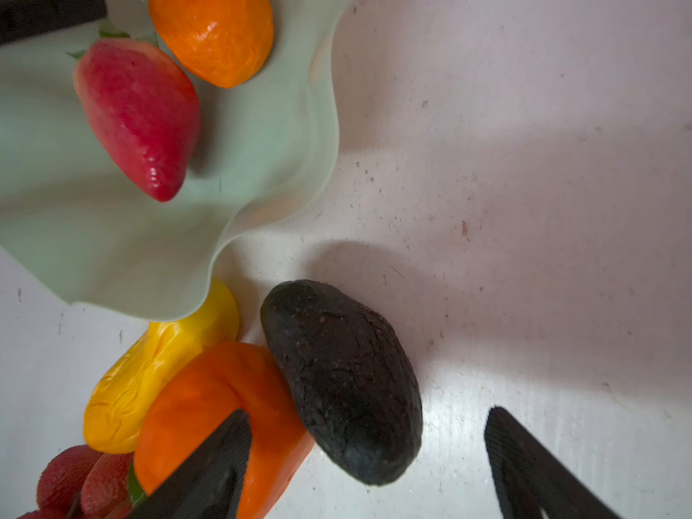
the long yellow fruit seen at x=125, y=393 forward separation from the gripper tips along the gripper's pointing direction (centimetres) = 4.7
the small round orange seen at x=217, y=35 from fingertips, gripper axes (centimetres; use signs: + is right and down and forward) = -7.1, -11.5, 11.3
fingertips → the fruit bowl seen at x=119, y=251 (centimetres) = 15.8
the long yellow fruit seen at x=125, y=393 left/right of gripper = left
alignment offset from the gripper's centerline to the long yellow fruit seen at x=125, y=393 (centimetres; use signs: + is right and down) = -12.6, 4.3
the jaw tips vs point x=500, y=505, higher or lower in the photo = higher
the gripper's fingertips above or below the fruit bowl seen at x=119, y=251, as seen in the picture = below
